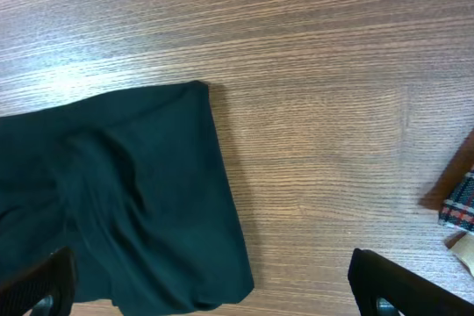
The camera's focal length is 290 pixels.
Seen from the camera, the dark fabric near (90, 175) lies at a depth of 258mm.
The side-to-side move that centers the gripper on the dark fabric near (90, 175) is 118mm to the left.
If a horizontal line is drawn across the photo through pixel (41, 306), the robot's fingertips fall above it.
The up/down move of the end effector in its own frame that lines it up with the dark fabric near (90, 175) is 51mm down.
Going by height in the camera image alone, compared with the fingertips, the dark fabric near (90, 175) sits higher.
